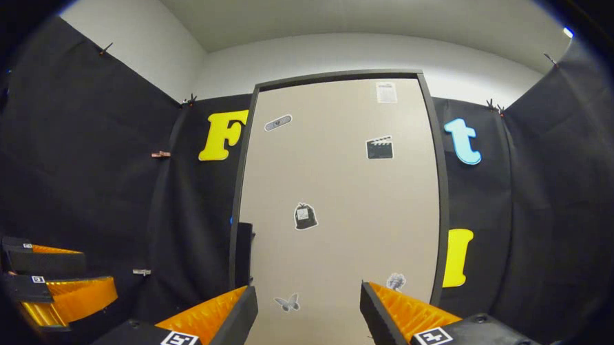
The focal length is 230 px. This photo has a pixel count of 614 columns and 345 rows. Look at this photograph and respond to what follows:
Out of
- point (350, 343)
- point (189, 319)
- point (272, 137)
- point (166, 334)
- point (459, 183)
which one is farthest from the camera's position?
point (459, 183)

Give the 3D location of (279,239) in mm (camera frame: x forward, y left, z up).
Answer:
(371, 48, -133)

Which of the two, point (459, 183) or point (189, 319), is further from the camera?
point (459, 183)

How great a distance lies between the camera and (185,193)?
995 mm

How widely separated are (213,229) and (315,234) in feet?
2.398

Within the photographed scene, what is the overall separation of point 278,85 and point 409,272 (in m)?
0.510

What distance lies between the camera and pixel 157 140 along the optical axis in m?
1.045

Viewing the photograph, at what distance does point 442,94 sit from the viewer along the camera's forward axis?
1.094 meters

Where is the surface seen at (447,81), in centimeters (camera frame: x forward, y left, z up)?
(115.5, -93.8, 71.3)

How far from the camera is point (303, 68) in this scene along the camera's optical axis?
1.479 m

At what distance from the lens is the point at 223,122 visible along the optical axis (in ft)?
3.706

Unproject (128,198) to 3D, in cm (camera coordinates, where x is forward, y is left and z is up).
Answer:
(81.2, 87.2, -12.6)

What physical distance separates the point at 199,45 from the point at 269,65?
935 mm

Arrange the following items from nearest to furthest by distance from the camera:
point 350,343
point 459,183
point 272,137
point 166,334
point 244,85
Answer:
point 166,334 < point 350,343 < point 272,137 < point 459,183 < point 244,85

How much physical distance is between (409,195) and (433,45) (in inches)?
74.61

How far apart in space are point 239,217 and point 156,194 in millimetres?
868

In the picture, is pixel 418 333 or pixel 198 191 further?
pixel 198 191

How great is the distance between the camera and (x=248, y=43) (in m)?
1.791

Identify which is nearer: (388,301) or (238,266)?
(388,301)

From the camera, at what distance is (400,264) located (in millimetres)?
293

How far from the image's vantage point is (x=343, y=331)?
282mm

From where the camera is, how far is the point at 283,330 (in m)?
0.309
